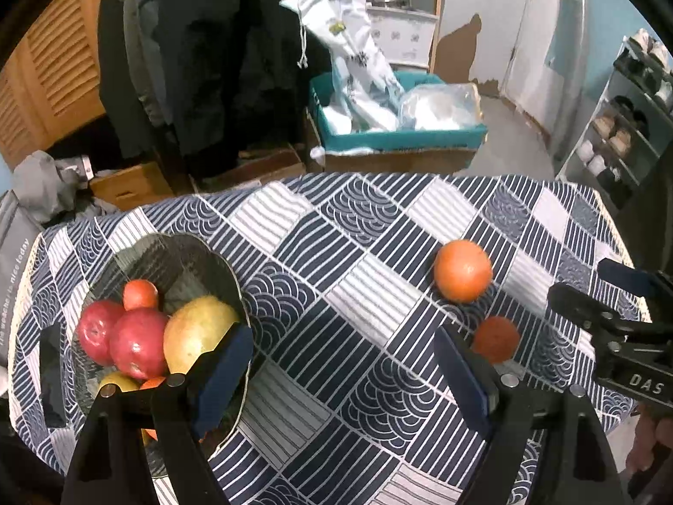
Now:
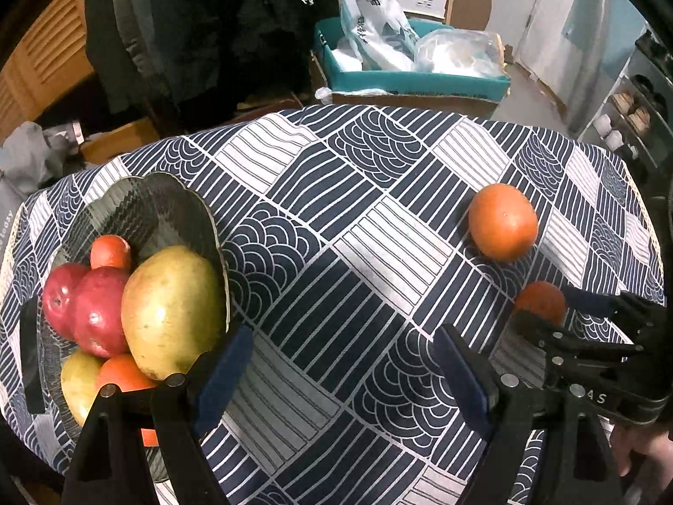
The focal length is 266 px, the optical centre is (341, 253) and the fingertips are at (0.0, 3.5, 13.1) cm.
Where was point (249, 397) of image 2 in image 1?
[261, 408]
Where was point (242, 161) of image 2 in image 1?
[252, 224]
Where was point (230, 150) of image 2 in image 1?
[242, 214]
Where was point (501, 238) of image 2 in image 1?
[460, 285]
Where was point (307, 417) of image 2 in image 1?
[306, 422]
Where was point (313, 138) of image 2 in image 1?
[309, 207]
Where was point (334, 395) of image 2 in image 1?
[327, 405]
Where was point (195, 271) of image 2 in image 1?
[224, 315]
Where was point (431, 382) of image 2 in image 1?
[402, 397]
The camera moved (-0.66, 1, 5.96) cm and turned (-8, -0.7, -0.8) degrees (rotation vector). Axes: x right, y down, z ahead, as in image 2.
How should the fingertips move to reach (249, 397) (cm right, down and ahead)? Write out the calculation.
Same point in image 1: (261, 408)
Lens distortion: too large to triangulate
Estimated depth ≈ 14.1 cm
Right of the camera ≈ -5.7 cm
Down from the camera ≈ 9.0 cm
From the fingertips = (right, down, depth) - fingertips = (-5.7, 9.0, 14.1) - (0.0, 3.5, 13.1) = (-5.7, 5.5, 1.0) cm
Is that point where the fingertips would close? no
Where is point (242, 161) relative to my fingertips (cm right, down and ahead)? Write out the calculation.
Same point in image 1: (252, 224)
Lens distortion: too large to triangulate
Estimated depth ≈ 21.3 cm
Right of the camera ≈ -8.7 cm
Down from the camera ≈ -8.1 cm
From the fingertips = (right, down, depth) - fingertips = (-8.7, -8.1, 21.3) - (0.0, 3.5, 13.1) = (-8.7, -11.6, 8.2) cm
Is that point where the fingertips would close? no
